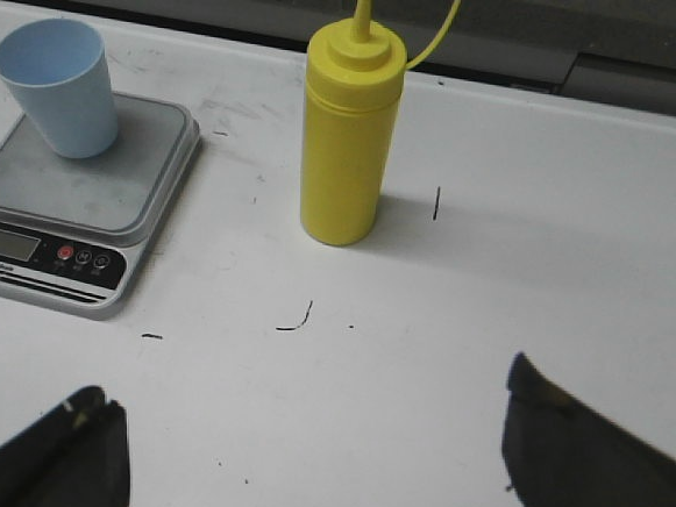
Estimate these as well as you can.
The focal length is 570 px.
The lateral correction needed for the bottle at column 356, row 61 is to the right.
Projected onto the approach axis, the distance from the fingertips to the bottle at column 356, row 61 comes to 25.8 centimeters.
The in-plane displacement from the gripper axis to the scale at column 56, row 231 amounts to 19.4 centimeters to the left and 6.1 centimeters down.
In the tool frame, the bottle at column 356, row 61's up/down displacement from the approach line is 6.5 centimeters up.
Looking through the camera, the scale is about 44.6 centimeters away.
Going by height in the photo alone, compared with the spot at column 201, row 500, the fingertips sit higher.
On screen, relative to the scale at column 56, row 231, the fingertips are lower.
